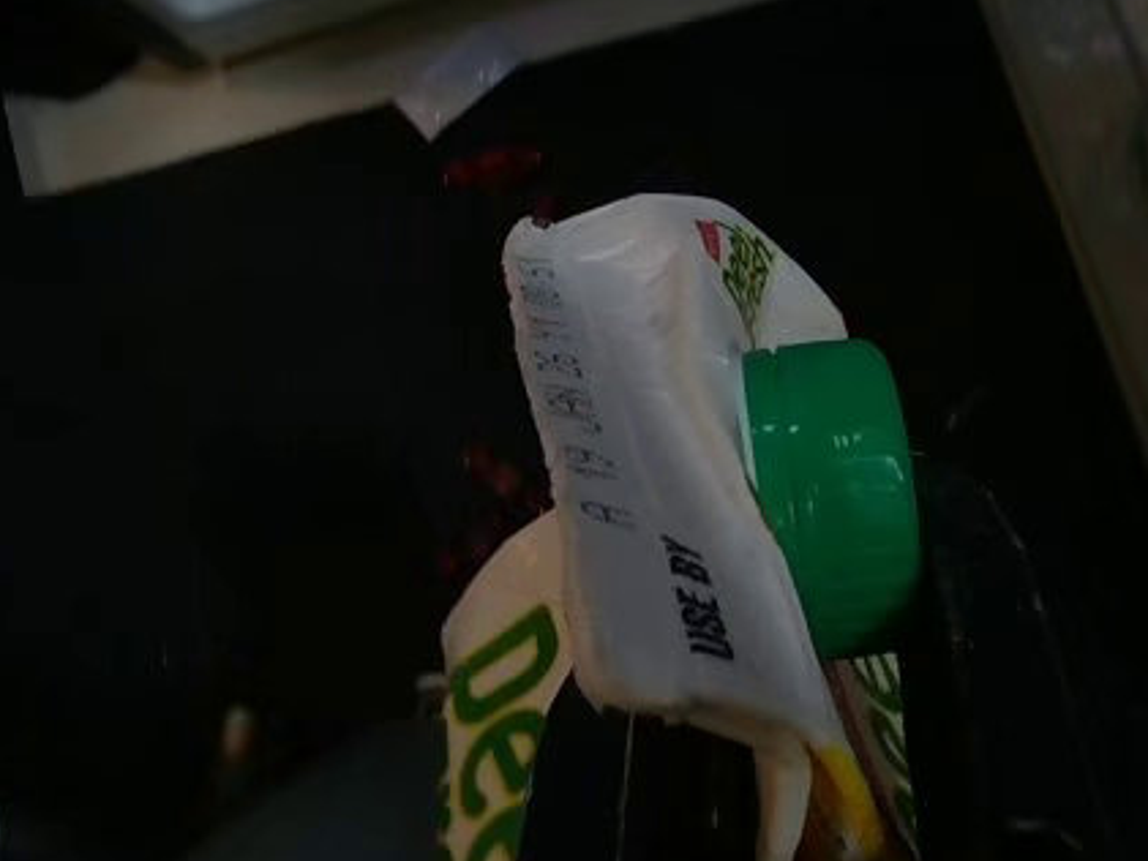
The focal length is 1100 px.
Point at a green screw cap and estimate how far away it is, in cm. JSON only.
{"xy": [827, 494], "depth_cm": 8.5}
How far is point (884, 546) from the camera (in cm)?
8.4
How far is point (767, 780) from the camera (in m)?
0.070
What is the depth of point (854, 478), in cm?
8.5
